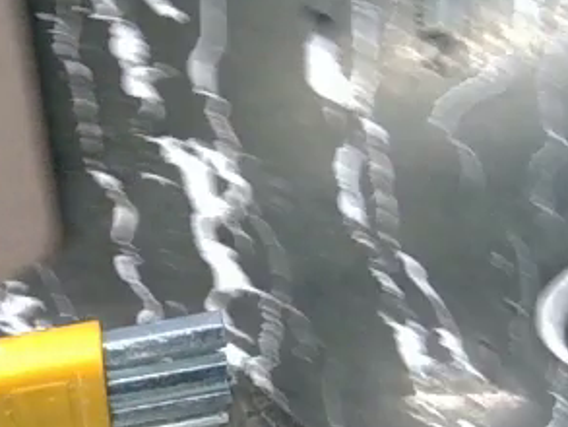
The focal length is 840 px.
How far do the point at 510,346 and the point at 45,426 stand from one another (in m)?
0.189

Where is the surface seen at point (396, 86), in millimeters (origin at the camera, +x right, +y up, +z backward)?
(32, 38, -276)

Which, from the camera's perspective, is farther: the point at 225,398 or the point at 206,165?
the point at 206,165

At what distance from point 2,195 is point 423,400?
154 millimetres

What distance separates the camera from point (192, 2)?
0.925ft

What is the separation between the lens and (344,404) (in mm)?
297

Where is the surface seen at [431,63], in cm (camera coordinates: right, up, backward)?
(4.1, 4.4, -27.4)

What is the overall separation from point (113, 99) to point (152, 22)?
29 mm

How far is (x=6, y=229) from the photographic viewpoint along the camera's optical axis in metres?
0.263

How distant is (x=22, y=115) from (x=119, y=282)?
0.228 feet

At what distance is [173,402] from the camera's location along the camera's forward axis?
134 millimetres

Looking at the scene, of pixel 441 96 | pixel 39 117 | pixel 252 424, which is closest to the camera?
pixel 252 424

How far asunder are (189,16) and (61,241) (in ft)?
0.302

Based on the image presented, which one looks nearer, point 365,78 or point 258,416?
point 258,416

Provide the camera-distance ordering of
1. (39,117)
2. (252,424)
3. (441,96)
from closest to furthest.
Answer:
(252,424) → (441,96) → (39,117)

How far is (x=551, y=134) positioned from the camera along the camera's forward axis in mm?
272

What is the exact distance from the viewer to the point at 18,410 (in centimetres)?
12.3

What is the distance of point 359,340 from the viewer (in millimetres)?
292

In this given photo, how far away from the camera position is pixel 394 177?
0.922 ft

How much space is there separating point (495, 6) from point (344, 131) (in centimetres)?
5.4

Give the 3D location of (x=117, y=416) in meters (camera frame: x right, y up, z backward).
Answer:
(-0.027, -0.033, -0.132)

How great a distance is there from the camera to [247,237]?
0.292m
